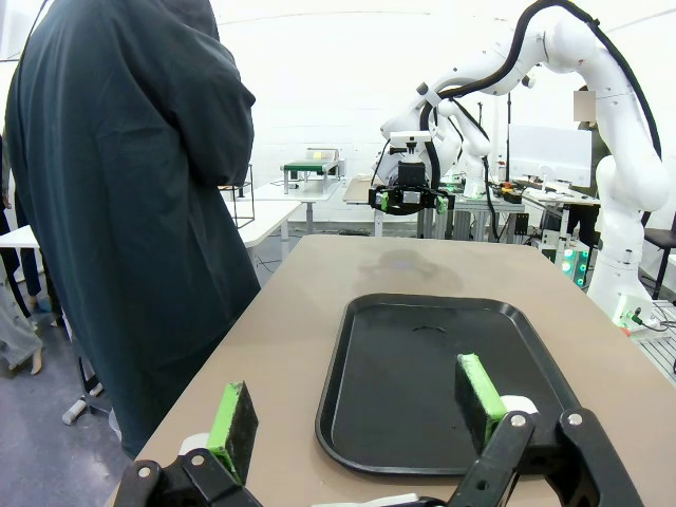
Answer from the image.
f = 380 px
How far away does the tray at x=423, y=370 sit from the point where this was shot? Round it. 0.4 metres
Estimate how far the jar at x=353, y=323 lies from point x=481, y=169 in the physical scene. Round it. Not found
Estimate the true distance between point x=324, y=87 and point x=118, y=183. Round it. 3.6 metres
